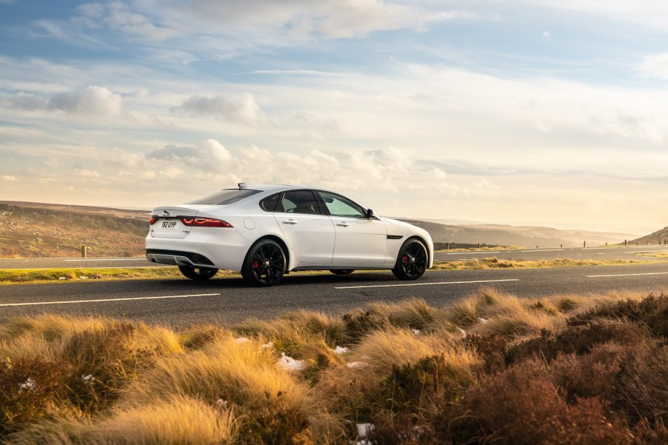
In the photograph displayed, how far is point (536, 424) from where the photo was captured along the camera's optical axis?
9.00 feet

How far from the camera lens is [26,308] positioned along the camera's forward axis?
7.96 m

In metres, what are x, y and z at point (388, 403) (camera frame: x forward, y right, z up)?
(3.69, 0.33, -1.09)

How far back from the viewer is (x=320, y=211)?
11.1 meters

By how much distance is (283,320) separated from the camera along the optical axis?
6.54 m

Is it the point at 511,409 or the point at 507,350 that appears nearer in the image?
the point at 511,409

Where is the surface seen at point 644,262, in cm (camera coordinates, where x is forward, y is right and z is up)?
(2277, 1157, -149)

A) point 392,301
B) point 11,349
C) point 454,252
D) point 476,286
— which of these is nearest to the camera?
point 11,349

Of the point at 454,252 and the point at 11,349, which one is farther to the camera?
the point at 454,252

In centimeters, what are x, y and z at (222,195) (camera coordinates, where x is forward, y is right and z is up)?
(1084, -198, 47)

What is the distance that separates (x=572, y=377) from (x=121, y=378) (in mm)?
2894

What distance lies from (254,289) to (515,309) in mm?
4456

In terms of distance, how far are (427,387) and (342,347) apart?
230 cm

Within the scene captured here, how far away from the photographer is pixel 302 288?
1054cm

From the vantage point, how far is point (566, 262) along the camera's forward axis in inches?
851

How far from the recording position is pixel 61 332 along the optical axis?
543 centimetres

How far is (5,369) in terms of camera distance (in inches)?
150

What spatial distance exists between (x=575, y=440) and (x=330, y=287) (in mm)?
8286

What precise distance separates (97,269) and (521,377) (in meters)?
12.3

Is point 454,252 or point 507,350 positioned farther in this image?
point 454,252

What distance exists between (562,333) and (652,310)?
1.99m

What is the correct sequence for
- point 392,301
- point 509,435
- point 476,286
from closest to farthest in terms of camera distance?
point 509,435 < point 392,301 < point 476,286

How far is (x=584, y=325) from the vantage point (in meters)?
5.86
